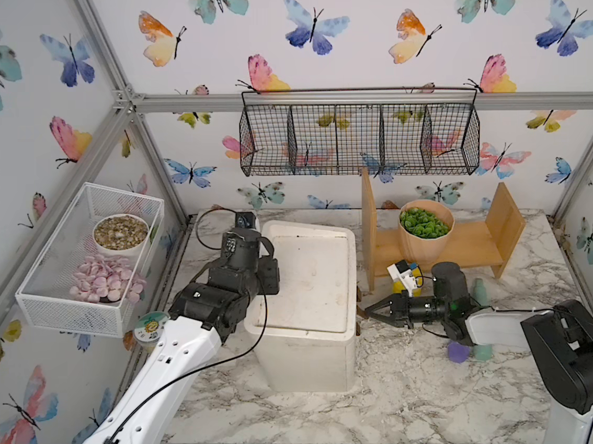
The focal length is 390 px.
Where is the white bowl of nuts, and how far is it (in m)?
(114, 234), 0.732 m
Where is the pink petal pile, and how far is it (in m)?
(98, 278), 0.638 m
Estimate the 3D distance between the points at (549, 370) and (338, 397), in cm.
48.4
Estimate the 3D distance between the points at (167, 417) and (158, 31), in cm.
80.6
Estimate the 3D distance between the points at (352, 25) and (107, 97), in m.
0.59
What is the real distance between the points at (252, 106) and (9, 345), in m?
0.67
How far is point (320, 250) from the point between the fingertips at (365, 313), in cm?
17.2
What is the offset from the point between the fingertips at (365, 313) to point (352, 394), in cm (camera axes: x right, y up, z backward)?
-2.8, -18.6, -1.4
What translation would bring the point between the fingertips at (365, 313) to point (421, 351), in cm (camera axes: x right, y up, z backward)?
14.0, -10.4, -7.9
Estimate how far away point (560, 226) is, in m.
1.26
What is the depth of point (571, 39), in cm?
87.2
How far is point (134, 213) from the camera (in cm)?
75.7
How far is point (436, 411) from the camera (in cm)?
86.3
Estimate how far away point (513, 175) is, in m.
1.16
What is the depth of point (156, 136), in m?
1.05
